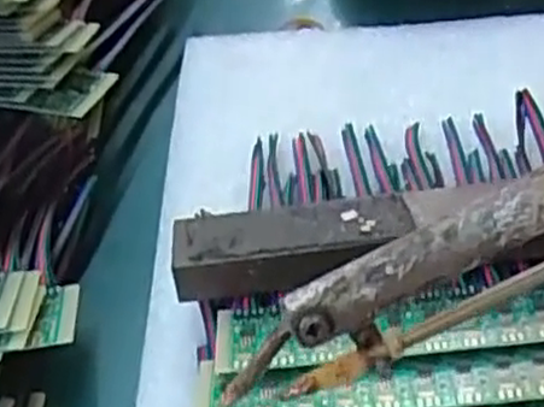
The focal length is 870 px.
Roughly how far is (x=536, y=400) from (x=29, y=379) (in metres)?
0.17

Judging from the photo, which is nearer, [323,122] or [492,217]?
[492,217]

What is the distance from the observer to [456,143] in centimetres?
35.3

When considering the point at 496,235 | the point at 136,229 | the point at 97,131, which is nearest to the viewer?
the point at 496,235

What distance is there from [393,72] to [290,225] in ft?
0.41

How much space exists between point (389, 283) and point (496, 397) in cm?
8.6

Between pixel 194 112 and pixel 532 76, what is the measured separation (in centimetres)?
14.9

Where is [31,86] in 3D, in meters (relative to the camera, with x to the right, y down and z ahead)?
(-0.101, -0.050, 0.370)

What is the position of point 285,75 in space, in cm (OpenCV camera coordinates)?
(0.6, -6.0, 40.5)

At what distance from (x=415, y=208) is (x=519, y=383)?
0.238 feet

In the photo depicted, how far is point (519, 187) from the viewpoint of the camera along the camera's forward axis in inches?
7.36

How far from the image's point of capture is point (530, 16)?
15.85 inches

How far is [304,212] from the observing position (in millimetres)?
308

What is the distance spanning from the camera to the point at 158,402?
0.974 feet

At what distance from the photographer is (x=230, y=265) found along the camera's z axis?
11.58 inches

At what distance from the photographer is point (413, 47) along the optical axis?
409 mm

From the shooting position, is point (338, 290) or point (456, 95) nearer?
point (338, 290)

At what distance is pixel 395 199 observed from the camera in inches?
12.11

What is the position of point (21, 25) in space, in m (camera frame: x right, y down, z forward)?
(-0.104, -0.074, 0.364)

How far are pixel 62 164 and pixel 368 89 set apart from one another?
5.46 inches

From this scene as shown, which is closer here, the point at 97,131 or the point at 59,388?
the point at 59,388

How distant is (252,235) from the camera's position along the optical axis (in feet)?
0.98

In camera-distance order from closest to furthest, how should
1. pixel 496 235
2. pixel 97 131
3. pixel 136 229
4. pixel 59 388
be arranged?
pixel 496 235 < pixel 59 388 < pixel 136 229 < pixel 97 131
